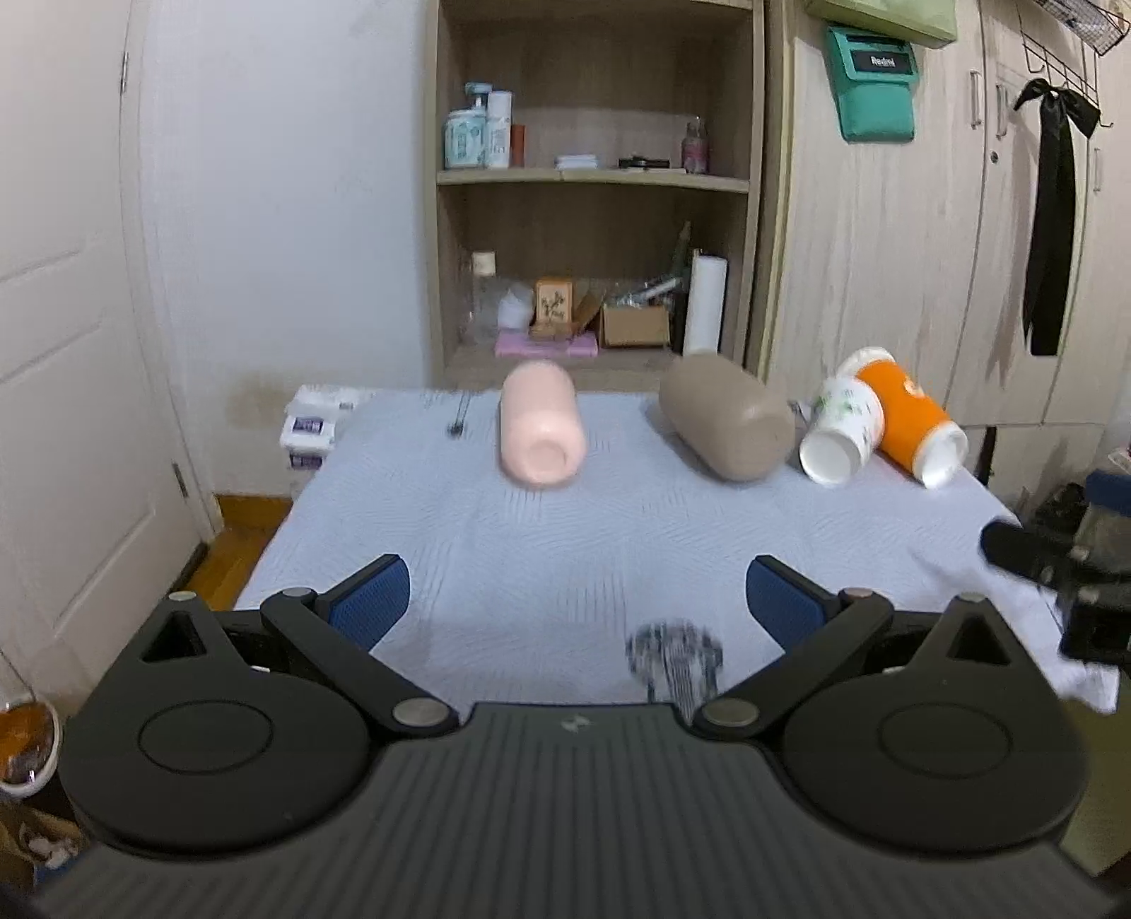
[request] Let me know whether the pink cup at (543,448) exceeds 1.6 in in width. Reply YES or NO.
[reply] YES
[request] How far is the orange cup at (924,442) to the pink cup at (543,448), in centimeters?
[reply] Looks like 31.9 cm.
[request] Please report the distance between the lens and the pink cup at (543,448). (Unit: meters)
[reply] About 0.359 m from the camera.
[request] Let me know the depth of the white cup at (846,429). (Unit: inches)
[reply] Around 14.6 in.
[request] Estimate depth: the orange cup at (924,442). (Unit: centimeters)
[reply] 37.6 cm or so.
